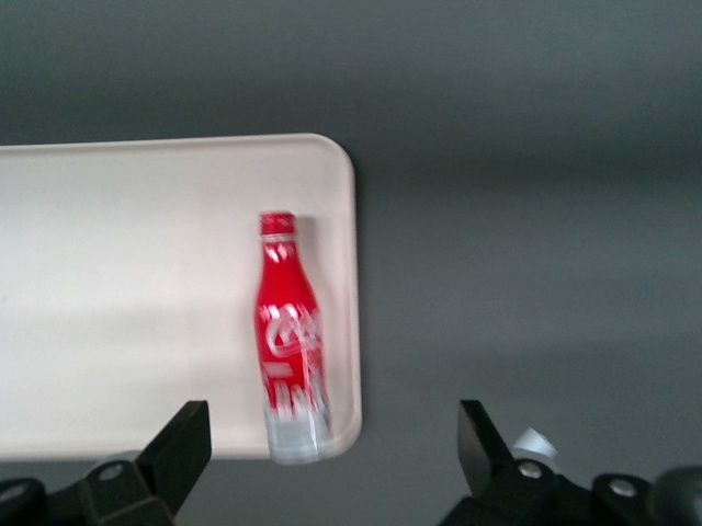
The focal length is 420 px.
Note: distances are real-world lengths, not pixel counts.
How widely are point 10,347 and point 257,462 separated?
0.245 metres

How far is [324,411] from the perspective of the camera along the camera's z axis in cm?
34.3

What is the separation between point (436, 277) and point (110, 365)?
0.300 meters

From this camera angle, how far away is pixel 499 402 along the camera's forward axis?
36.7 cm

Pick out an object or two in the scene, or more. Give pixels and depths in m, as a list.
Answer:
- bottle (286, 330): 0.324 m
- tray (133, 273): 0.371 m

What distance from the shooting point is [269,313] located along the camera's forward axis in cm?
32.5

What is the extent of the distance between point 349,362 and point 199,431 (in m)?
0.245

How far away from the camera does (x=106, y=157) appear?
36.7cm

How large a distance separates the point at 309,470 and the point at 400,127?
31.3 cm

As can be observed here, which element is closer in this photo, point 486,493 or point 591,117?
point 486,493

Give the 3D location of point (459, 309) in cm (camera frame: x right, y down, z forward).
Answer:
(8.9, 4.0, 36.5)

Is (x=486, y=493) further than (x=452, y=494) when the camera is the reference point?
No

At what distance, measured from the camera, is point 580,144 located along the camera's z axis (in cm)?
35.6

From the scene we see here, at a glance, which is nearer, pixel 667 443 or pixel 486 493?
pixel 486 493

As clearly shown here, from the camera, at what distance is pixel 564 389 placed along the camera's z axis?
14.33 inches

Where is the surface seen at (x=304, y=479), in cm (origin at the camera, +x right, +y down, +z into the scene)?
(-4.6, 19.4, 37.7)

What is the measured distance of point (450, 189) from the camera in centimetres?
36.1

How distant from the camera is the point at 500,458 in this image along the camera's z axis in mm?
105
